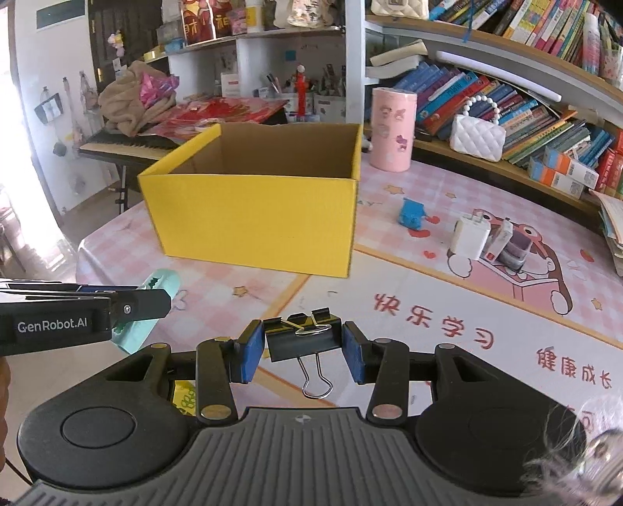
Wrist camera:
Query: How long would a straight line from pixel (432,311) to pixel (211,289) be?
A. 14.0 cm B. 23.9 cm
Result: B.
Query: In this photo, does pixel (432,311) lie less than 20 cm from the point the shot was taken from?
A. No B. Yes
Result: A.
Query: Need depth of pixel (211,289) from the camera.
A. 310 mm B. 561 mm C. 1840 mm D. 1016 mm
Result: A.
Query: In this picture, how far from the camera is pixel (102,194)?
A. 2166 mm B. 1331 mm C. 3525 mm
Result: A.
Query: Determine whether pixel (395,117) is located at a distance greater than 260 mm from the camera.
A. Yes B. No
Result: A.
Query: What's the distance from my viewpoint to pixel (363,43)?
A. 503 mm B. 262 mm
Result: A.
